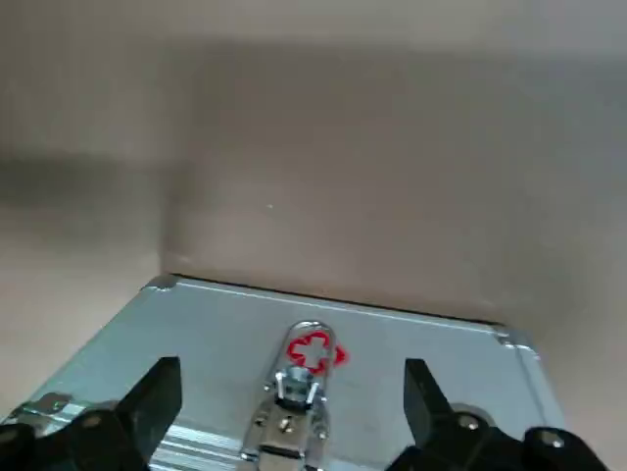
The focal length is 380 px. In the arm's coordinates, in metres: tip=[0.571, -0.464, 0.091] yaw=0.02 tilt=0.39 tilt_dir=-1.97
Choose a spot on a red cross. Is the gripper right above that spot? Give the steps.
Red cross: pixel (313, 353)
Where the gripper would land: (329, 252)
Gap right in the image ≈ 0.002 m
Gap up in the image ≈ -0.024 m
Image right, in the arm's axes = (cos(yaw), sin(yaw)) = (cos(0.02), sin(0.02)) = (1.000, 0.020)
Image up, in the arm's axes = (-sin(yaw), cos(yaw)) = (-0.020, 1.000)
Move = gap right × image right + gap up × image up = 0.002 × (1.000, 0.020) + (-0.024) × (-0.020, 1.000) = (0.002, -0.024) m
New position = tip + move = (0.571, -0.464) + (0.002, -0.024) = (0.573, -0.488) m
Length of the move = √(0.002² + (-0.024)²) = 0.024 m
Lined up (within 0.02 m)? 0.024 ≥ 0.02, so no
